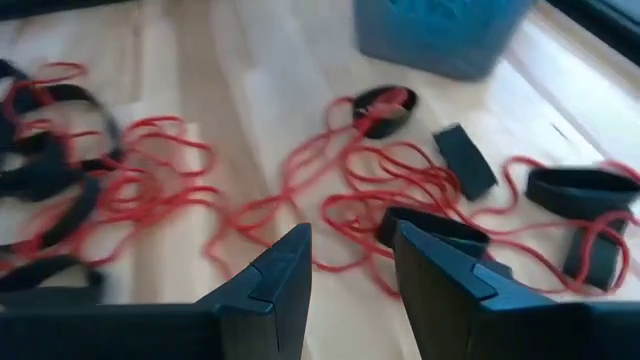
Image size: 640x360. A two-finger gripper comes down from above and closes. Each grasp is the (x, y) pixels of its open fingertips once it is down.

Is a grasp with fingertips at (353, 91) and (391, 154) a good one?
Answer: Yes

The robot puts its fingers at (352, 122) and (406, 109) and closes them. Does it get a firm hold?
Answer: No

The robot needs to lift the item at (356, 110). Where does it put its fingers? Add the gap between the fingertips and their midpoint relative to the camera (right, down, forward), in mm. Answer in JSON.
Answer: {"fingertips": [[347, 102], [413, 136]], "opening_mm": 58, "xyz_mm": [38, -45, 237]}

